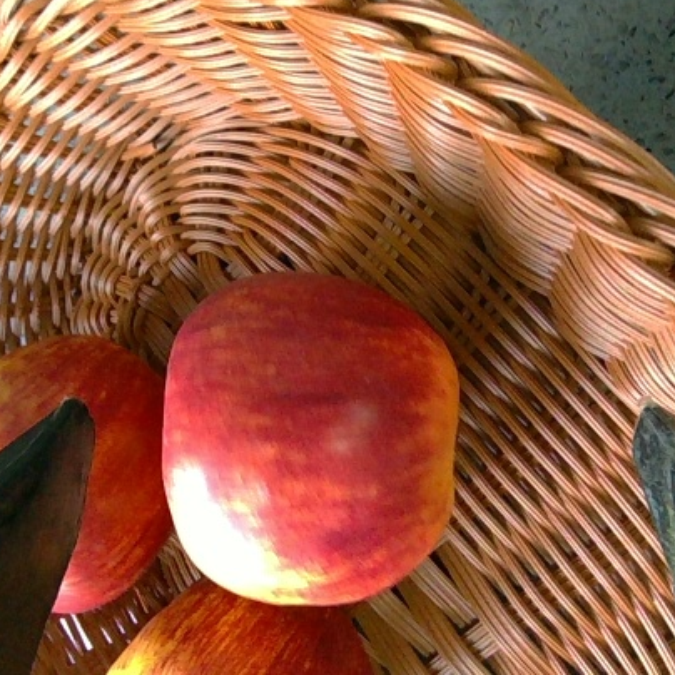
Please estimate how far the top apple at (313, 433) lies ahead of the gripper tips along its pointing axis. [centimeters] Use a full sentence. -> Counting only the direction the gripper points, the top apple at (313, 433) is ahead of the jaw tips by 2 cm.
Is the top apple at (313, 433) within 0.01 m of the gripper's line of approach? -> no
